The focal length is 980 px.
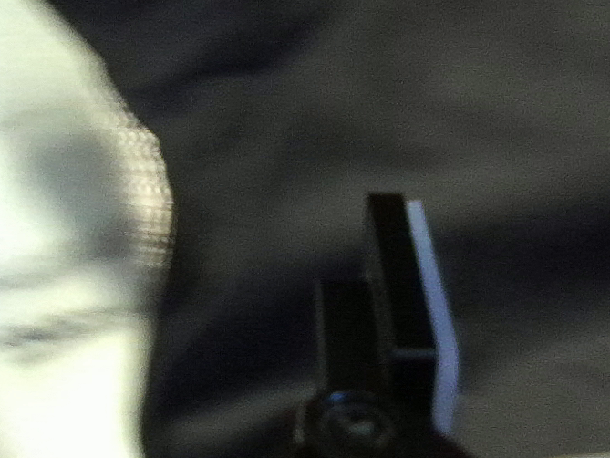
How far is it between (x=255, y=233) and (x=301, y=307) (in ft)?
0.083

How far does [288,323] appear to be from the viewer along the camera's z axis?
11.13 inches

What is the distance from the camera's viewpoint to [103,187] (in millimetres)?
272

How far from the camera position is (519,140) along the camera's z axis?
255 millimetres

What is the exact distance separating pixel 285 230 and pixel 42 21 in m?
0.083

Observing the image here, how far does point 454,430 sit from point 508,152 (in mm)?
85

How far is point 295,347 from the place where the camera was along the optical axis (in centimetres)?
28.5

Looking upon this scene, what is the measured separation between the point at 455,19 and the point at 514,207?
5.2cm

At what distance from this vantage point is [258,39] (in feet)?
0.826

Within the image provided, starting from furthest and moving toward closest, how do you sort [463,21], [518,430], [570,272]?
1. [518,430]
2. [570,272]
3. [463,21]

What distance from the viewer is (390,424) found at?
0.106 metres

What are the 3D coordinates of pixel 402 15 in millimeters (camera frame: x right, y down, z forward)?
(24, -52, 246)

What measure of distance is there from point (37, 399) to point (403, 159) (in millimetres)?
135

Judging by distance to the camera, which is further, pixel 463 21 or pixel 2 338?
pixel 2 338

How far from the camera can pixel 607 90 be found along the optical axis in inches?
9.76

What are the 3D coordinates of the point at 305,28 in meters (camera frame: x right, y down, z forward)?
(0.000, -0.050, 0.249)

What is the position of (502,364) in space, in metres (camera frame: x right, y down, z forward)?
(0.055, 0.038, 0.280)

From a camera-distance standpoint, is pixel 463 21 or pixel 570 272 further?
pixel 570 272

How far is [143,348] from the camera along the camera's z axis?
292 millimetres

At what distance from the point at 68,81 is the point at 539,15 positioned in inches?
4.72

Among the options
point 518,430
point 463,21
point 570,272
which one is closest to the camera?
point 463,21

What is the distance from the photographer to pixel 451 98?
25.2cm
